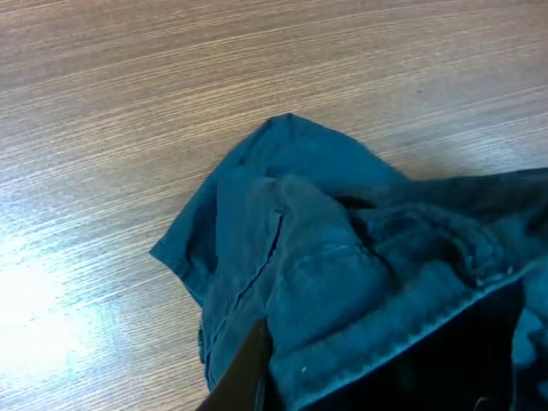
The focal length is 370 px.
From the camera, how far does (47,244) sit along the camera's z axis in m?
0.288

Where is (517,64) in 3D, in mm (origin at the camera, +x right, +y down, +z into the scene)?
(237, -137, 353)

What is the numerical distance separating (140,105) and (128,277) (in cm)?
14.1

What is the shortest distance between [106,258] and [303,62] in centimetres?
23.4

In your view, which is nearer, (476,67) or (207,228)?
(207,228)

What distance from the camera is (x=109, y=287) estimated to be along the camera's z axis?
288 mm

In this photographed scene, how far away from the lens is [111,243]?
0.961 feet

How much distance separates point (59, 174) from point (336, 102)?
0.778 ft

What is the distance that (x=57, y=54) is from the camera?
30.8 centimetres

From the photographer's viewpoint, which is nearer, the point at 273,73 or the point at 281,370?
the point at 281,370

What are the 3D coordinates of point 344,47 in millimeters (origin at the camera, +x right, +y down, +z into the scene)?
(64, -144, 336)

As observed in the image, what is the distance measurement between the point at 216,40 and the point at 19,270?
24.4 centimetres

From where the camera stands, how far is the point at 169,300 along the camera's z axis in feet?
0.957

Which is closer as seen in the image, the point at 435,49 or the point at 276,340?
the point at 276,340

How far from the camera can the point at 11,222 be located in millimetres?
287

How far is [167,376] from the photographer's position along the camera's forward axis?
284 millimetres

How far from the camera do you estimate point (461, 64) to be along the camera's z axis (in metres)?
0.346

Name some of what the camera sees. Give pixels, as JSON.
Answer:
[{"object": "cloth", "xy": [372, 251]}]
